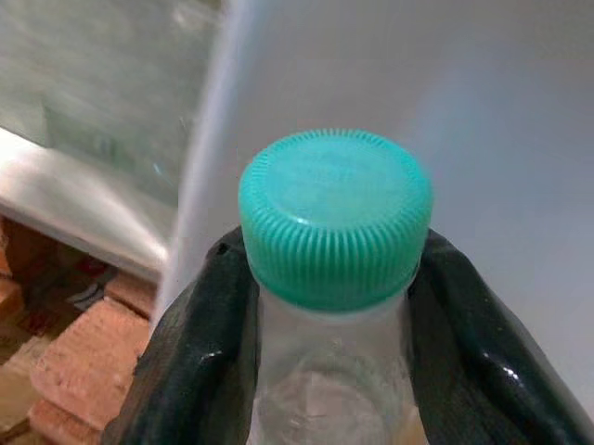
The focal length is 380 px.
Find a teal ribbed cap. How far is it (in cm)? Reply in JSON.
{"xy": [334, 216], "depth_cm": 6.1}
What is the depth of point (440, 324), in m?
0.06
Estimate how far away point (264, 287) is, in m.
0.07
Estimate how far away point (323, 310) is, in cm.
6.7
